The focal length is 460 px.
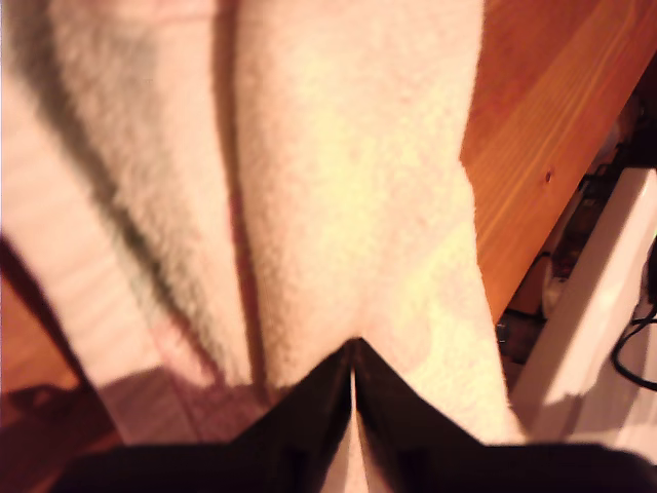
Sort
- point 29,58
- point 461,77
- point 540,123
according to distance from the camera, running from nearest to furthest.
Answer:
point 29,58 → point 461,77 → point 540,123

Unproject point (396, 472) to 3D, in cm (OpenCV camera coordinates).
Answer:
(0.9, 3.5, 7.6)

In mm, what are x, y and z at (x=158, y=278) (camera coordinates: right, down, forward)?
(-37, 5, 94)

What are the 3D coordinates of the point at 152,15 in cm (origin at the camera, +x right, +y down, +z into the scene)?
(-3.3, -4.3, 8.3)

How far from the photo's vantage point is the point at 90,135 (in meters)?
0.081

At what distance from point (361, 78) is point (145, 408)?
0.091 m

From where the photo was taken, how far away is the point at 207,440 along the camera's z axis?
10.8 cm

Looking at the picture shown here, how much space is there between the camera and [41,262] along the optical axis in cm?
8.0

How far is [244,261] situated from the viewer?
105mm

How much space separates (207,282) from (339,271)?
0.033 metres

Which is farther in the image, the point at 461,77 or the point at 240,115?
the point at 461,77

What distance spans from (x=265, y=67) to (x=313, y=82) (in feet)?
0.040

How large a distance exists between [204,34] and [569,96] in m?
0.227

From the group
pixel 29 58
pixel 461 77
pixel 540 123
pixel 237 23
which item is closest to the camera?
pixel 29 58

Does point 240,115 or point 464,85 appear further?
point 464,85

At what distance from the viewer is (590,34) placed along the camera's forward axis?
0.856 ft

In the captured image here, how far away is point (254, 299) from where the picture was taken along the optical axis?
10.7 centimetres

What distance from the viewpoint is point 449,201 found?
147mm

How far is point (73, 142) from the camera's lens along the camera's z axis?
80mm

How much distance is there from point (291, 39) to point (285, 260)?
4.8 cm

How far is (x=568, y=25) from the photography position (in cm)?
23.6

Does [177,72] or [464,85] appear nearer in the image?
[177,72]

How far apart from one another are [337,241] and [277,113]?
3.4cm
